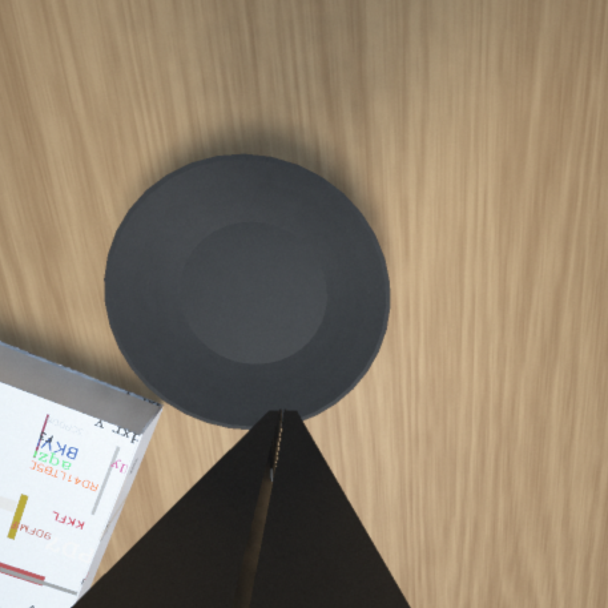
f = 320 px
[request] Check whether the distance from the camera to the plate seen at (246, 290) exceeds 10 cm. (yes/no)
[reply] Yes
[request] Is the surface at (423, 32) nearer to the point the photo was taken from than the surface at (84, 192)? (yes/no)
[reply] Yes
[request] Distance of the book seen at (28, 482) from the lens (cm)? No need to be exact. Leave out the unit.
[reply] 24
